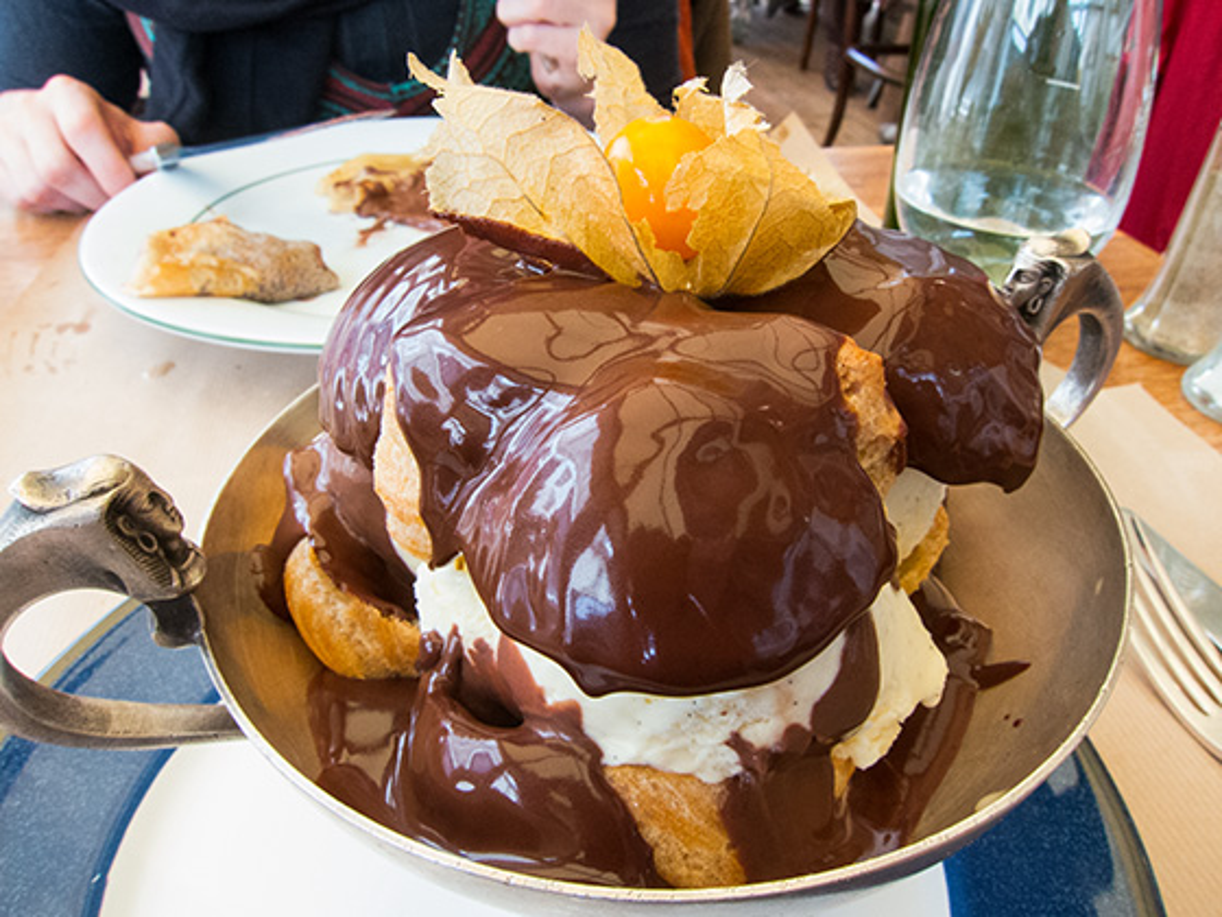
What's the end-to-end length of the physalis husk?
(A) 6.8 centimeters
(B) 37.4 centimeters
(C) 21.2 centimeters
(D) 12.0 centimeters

A

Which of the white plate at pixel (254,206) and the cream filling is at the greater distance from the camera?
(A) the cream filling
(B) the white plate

B

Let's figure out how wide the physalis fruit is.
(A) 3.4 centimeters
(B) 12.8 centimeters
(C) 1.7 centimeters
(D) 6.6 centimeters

C

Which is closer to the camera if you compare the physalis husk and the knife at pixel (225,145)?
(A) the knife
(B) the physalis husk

B

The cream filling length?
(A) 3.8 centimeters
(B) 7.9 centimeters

B

